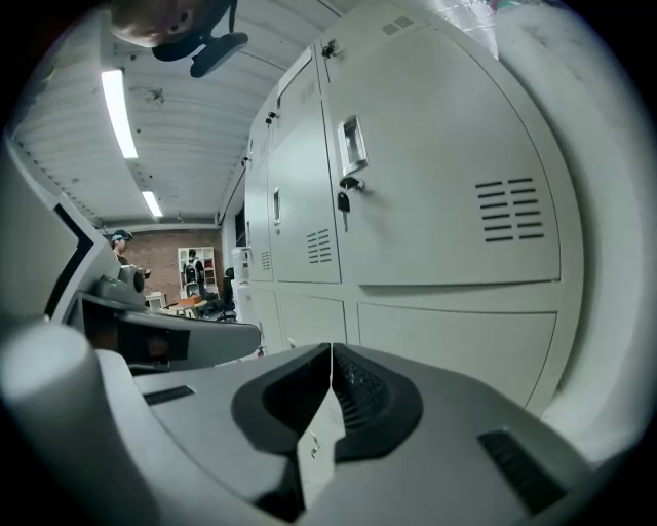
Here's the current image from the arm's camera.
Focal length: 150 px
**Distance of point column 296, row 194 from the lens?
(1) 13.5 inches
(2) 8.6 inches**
(1)

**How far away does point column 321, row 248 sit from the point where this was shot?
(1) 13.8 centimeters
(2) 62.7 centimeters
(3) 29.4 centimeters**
(3)

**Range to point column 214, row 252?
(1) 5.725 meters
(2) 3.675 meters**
(2)

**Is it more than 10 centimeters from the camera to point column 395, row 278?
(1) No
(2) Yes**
(2)

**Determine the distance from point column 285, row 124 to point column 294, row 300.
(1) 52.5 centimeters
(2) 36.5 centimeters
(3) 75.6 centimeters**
(1)

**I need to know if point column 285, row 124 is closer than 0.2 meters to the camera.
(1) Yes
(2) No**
(2)

